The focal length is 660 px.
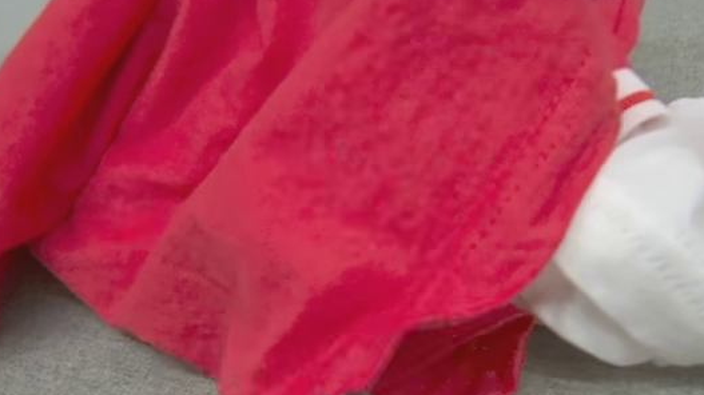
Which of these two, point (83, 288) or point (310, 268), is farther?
point (83, 288)

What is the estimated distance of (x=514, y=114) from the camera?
4.59 inches

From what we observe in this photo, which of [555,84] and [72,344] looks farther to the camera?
[72,344]

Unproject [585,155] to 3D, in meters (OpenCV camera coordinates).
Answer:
(0.039, -0.007, 0.117)

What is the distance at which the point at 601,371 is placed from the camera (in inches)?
5.11

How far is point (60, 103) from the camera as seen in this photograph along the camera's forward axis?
6.56 inches

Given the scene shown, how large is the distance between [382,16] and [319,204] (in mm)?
33

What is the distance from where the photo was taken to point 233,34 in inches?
6.64

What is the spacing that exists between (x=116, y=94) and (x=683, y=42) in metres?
0.176

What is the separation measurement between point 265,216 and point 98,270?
0.074 metres

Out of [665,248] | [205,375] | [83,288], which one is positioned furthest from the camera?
[83,288]

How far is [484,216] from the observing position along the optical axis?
0.373 feet

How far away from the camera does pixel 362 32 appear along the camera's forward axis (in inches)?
4.76

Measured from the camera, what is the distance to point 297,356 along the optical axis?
11.3 centimetres

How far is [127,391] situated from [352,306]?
3.06 inches

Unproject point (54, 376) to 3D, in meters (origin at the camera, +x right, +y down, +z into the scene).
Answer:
(-0.080, 0.047, 0.168)

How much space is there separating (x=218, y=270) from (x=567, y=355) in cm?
7.4

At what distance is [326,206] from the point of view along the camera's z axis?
0.118 meters

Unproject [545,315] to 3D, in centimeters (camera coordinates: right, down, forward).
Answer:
(3.6, 2.2, 12.3)

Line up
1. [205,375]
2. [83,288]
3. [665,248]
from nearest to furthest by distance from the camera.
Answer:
1. [665,248]
2. [205,375]
3. [83,288]

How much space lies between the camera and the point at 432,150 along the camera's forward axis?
117 millimetres
